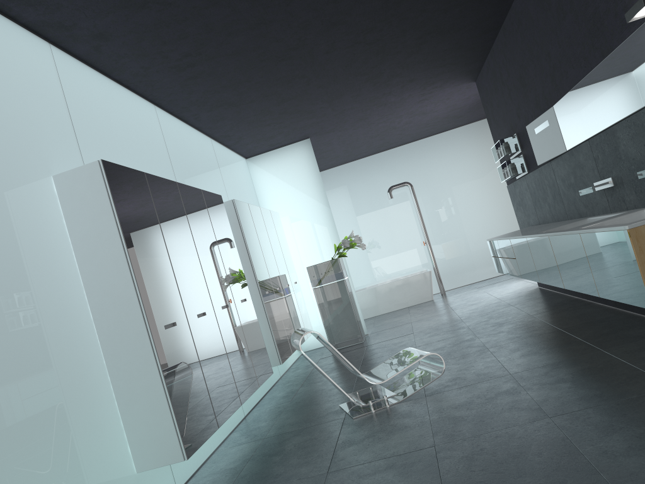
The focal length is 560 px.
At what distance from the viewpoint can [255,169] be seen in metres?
10.5

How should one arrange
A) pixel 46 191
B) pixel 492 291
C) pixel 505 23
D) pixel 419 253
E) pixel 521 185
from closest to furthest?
pixel 46 191 < pixel 505 23 < pixel 521 185 < pixel 492 291 < pixel 419 253

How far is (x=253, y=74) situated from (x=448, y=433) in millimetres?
4564

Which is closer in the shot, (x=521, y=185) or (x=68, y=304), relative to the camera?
(x=68, y=304)

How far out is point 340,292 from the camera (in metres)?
9.47

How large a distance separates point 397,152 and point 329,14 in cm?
852

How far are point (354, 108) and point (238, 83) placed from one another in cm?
306

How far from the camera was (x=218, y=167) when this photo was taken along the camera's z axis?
847 cm

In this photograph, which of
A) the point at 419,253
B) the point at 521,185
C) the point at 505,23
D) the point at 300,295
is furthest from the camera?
the point at 419,253

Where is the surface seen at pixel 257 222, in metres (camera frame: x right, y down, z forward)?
(-0.94, -0.46, 8.13)

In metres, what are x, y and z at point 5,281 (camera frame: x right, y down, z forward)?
(-1.84, 0.16, 3.25)

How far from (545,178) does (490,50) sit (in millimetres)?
2262

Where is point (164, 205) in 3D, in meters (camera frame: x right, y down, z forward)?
(-1.38, -0.42, 4.87)

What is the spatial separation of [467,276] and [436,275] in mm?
1092

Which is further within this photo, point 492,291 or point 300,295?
point 492,291

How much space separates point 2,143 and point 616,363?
4711mm

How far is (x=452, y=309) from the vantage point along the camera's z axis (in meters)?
10.3

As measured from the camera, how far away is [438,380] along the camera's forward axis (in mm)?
5481

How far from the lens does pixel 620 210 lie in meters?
5.37

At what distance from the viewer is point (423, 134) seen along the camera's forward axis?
1336 cm

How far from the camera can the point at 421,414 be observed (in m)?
4.58

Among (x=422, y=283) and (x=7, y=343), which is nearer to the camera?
(x=7, y=343)

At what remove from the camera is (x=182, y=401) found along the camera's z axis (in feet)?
13.5
